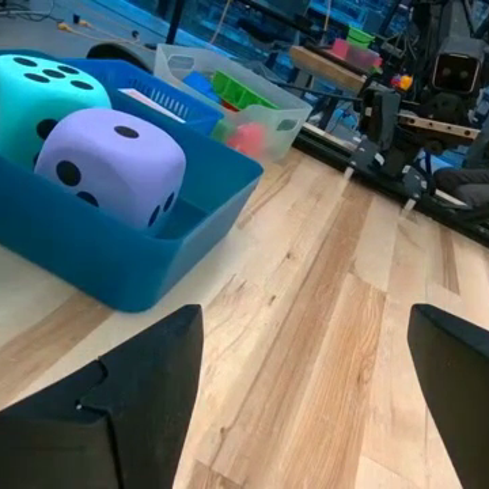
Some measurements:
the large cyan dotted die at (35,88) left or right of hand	left
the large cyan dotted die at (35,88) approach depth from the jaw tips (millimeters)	232
